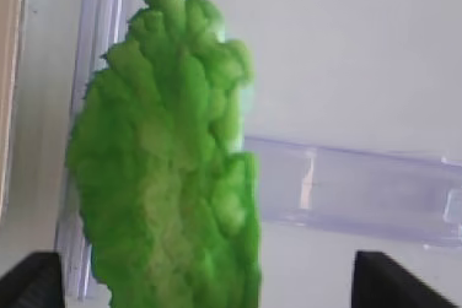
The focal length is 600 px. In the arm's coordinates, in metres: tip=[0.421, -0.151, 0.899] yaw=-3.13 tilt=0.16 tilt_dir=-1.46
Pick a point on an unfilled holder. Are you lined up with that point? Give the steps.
Unfilled holder: pixel (378, 194)
Spot straight below the gripper: (207, 283)
Error right in the picture ≈ 0.067 m
Error up in the picture ≈ -0.011 m, after correcting for the viewing angle (in raw pixels, the point is above the landing spot)
Picture right, in the arm's axes = (cos(yaw), sin(yaw)) = (cos(-3.13), sin(-3.13)) = (-1.000, -0.012)
Picture up, in the arm's axes = (-sin(yaw), cos(yaw)) = (0.012, -1.000)
Move = error right × picture right + error up × picture up = 0.067 × (-1.000, -0.012) + (-0.011) × (0.012, -1.000) = (-0.067, 0.010) m
Goal = tip + move = (0.421, -0.151) + (-0.067, 0.010) = (0.354, -0.141) m
Distance to move = √((-0.067)² + 0.010²) = 0.068 m
Lined up (within 0.02 m)? 0.068 ≥ 0.02, so no
